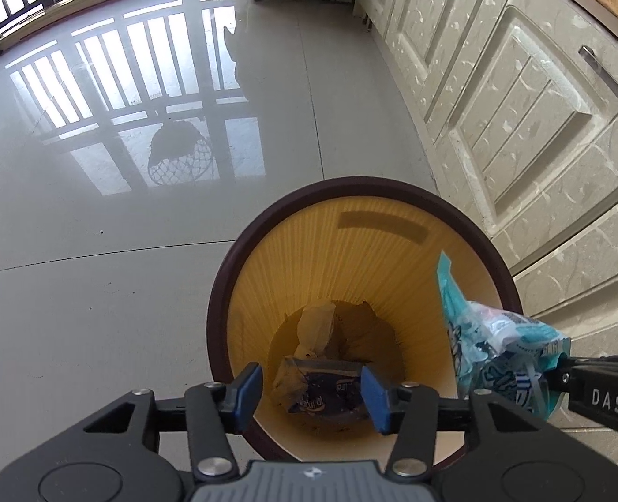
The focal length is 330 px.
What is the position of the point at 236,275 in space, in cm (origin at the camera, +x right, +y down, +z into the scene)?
(-5.3, 1.7, 23.8)

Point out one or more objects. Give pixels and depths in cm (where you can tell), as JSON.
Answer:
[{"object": "crumpled tan paper", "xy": [317, 325], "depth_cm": 44.2}, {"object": "round bin", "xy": [220, 307], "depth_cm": 22.2}, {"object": "dark blue wrapper", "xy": [325, 389]}]

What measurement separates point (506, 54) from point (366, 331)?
0.441m

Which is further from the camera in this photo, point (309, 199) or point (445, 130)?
point (445, 130)

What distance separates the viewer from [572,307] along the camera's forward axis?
0.261 metres

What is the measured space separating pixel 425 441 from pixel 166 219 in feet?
1.888

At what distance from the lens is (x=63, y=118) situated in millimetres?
684

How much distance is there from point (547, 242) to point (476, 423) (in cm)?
33.0

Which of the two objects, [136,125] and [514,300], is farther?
[136,125]

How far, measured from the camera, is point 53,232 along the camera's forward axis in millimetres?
530

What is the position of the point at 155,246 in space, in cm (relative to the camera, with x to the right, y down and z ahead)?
(-26.5, -1.3, 52.8)

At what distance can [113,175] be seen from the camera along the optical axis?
59.4 cm

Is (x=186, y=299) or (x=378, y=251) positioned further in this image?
(x=186, y=299)

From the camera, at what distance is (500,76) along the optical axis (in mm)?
344

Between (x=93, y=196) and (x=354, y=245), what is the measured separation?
1.804ft

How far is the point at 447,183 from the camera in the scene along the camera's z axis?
54.3 cm

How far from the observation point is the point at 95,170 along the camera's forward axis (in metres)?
0.601

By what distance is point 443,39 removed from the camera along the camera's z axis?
469 millimetres
